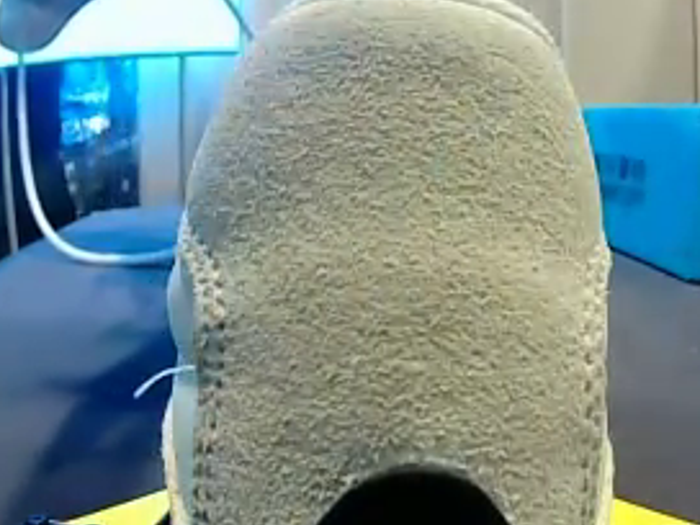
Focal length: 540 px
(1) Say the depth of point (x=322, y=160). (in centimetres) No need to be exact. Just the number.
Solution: 8
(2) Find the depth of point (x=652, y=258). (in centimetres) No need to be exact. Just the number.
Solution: 42
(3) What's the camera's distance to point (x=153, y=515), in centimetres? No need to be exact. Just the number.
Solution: 9
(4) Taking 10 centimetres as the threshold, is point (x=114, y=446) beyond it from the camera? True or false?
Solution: True
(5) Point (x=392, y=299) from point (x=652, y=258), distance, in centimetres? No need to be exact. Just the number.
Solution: 43
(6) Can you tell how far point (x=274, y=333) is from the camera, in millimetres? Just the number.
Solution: 74
